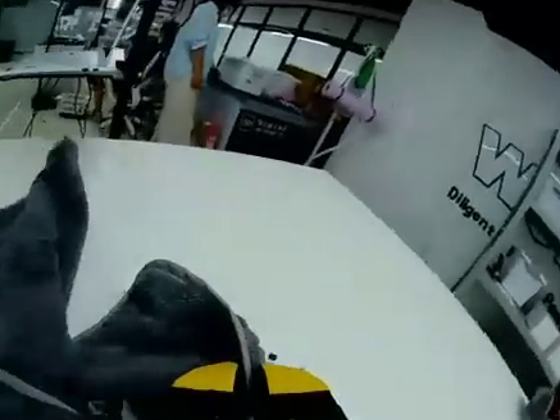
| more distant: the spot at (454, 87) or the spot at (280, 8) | the spot at (280, 8) |
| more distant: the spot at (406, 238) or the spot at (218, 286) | the spot at (406, 238) |
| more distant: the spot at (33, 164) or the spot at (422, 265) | the spot at (422, 265) |
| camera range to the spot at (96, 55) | 45.9 centimeters |
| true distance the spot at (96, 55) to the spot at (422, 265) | 98.6 centimeters |
